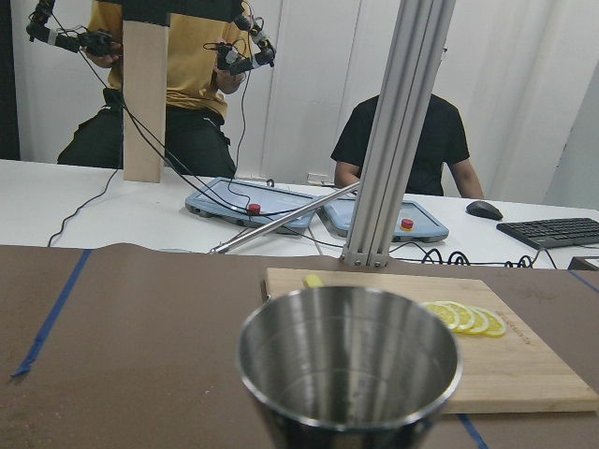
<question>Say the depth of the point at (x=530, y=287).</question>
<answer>69.7 centimetres.</answer>
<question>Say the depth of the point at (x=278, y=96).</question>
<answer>242.0 centimetres.</answer>
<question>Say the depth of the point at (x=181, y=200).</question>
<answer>108.3 centimetres.</answer>
